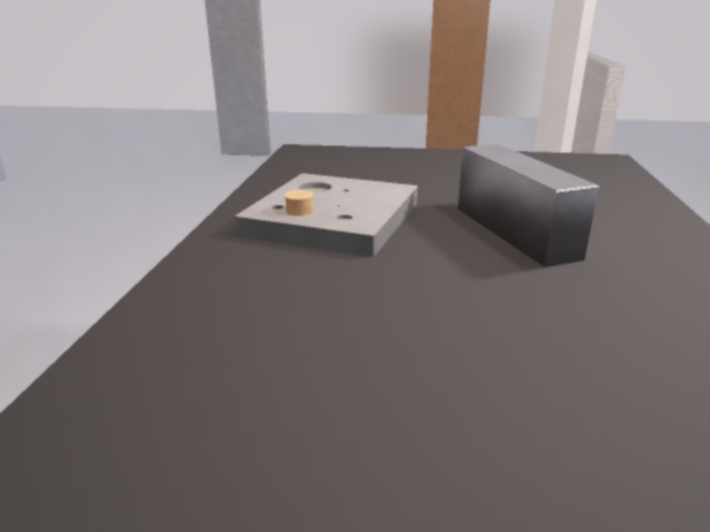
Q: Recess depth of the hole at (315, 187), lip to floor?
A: Around 1.0 centimetres
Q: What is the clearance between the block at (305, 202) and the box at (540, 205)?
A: Around 6.3 centimetres
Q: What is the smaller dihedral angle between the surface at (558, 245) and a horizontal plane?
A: Around 90 degrees
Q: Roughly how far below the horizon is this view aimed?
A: Around 26 degrees
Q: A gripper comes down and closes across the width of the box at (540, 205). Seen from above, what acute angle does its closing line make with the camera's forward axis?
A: Around 71 degrees
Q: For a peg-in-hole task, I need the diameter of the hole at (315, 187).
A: Around 5.0 centimetres
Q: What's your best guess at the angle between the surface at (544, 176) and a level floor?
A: Around 1 degree
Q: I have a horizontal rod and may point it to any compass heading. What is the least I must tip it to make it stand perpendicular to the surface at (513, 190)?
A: Around 0 degrees
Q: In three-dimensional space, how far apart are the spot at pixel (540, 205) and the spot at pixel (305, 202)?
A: Around 28.6 centimetres
